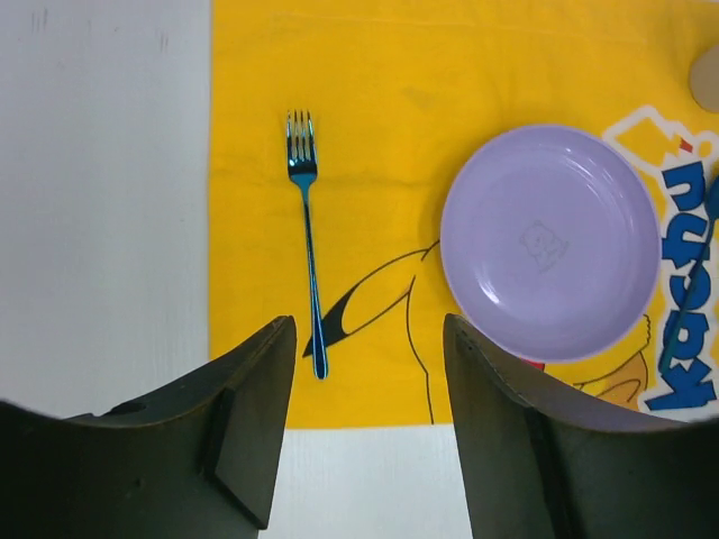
nearest to the jaws — the plate located at (x=551, y=240) or the slim blue utensil located at (x=700, y=261)?
=> the plate
How far is the yellow cloth located at (x=406, y=83) laterally from where the fingertips are? In centimeters, please.
=> right 3.1 centimeters
Still short of the yellow cloth located at (x=406, y=83) after the jaws advance 10 centimeters straight ahead?
=> yes
